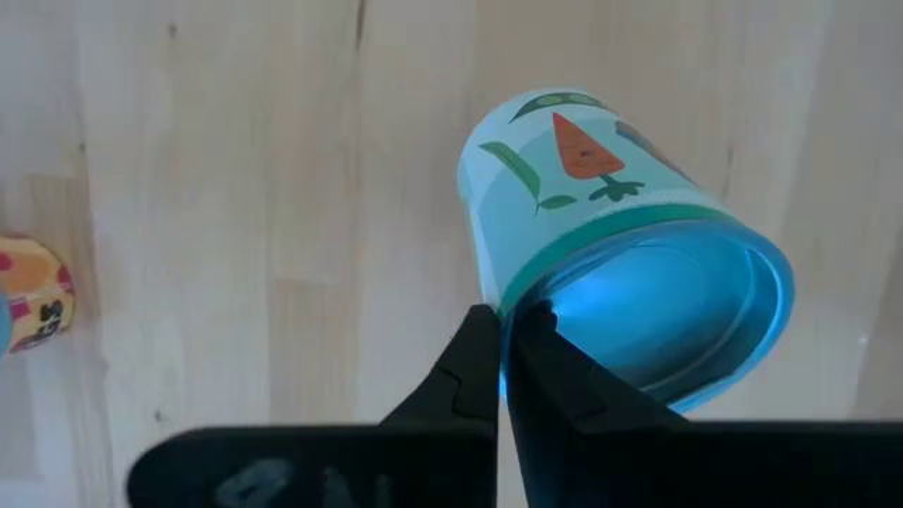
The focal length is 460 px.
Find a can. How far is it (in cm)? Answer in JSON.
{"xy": [607, 239], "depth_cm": 8.8}
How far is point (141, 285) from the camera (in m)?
0.236
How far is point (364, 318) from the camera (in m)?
0.226
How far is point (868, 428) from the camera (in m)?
0.034
